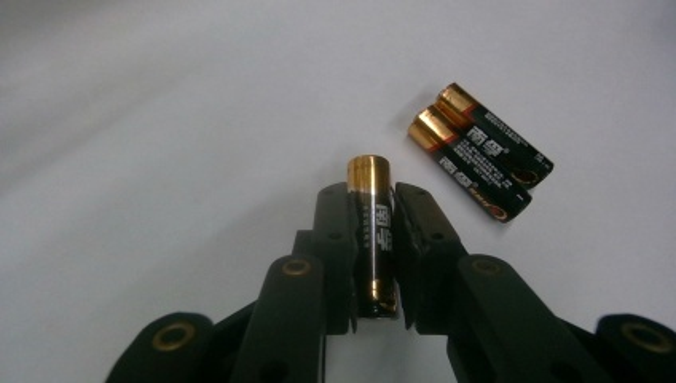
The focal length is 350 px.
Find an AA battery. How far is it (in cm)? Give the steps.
Position in the image: (501, 195)
Endpoints: (417, 115), (518, 212)
Apparent size = sqrt((518 - 417)**2 + (212 - 115)**2) = 140 px
Physical size ~ 5.0 cm
Depth = focal length * physical size / apparent size = 350 * 5.0 / 140 = 12.5 cm
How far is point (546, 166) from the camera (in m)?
0.13
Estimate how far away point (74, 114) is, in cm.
11.4
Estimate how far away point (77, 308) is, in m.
0.10
